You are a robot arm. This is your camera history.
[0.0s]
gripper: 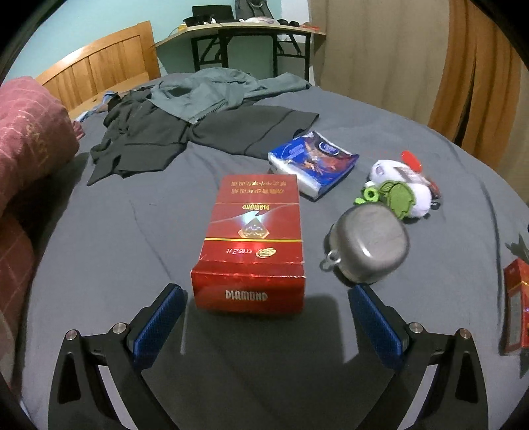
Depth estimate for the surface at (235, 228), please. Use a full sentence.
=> The surface at (235, 228) has a depth from the camera of 11.5 cm.
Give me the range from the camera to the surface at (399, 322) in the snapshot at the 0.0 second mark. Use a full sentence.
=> The surface at (399, 322) in the snapshot at the 0.0 second mark lies at roughly 6.6 cm from the camera.
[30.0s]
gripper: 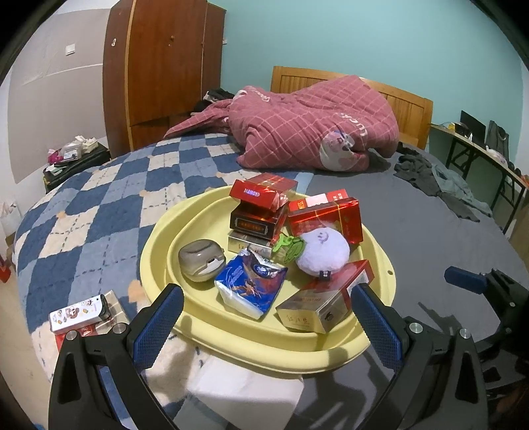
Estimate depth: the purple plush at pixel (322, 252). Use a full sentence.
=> Relative to the camera, the purple plush at pixel (322, 252) sits at a depth of 19.1 cm.
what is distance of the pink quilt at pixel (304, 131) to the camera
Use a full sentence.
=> From the viewpoint of this photo, the pink quilt at pixel (304, 131) is 46.2 cm away.
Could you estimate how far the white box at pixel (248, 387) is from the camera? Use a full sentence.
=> The white box at pixel (248, 387) appears at a camera distance of 12.5 cm.
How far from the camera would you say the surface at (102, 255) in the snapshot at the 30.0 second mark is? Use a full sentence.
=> Measured from the camera, the surface at (102, 255) in the snapshot at the 30.0 second mark is 22.2 cm away.
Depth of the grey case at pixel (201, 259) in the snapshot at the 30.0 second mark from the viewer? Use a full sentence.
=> The distance from the camera to the grey case at pixel (201, 259) in the snapshot at the 30.0 second mark is 19.3 cm.
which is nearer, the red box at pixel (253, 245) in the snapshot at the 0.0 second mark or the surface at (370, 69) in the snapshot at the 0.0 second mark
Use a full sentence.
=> Between the red box at pixel (253, 245) in the snapshot at the 0.0 second mark and the surface at (370, 69) in the snapshot at the 0.0 second mark, the lens is nearest to the red box at pixel (253, 245) in the snapshot at the 0.0 second mark.
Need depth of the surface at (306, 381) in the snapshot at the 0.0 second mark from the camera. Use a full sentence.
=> The surface at (306, 381) in the snapshot at the 0.0 second mark lies at roughly 7.9 cm from the camera.
